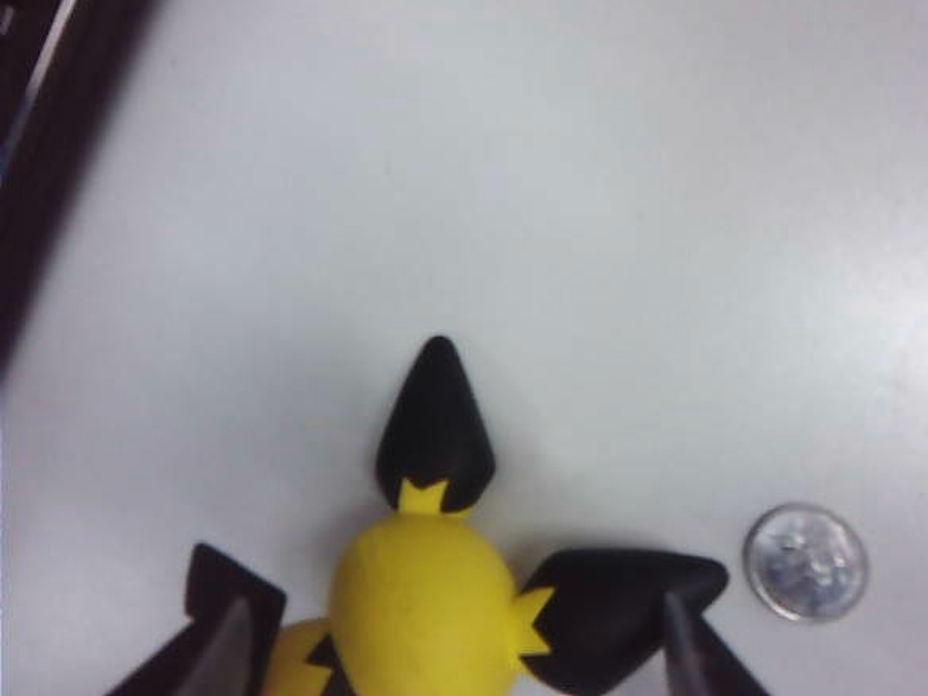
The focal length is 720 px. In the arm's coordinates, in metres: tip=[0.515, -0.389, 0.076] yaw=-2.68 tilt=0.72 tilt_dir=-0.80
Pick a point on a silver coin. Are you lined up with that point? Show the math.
Silver coin: at (809, 563)
Where the gripper would land if it went straight down: (471, 593)
Error right in the picture ≈ 0.048 m
Error up in the picture ≈ 0.004 m
Picture right, in the arm's axes = (cos(yaw), sin(yaw)) = (cos(-2.68), sin(-2.68)) = (-0.895, -0.445)
Picture up, in the arm's axes = (-sin(yaw), cos(yaw)) = (0.445, -0.895)
Move = error right × picture right + error up × picture up = 0.048 × (-0.895, -0.445) + 0.004 × (0.445, -0.895) = (-0.041, -0.025) m
Target = tip + move = (0.515, -0.389) + (-0.041, -0.025) = (0.474, -0.414) m
Length of the move = √((-0.041)² + (-0.025)²) = 0.048 m
Lined up (within 0.02 m)? 0.048 ≥ 0.02, so no
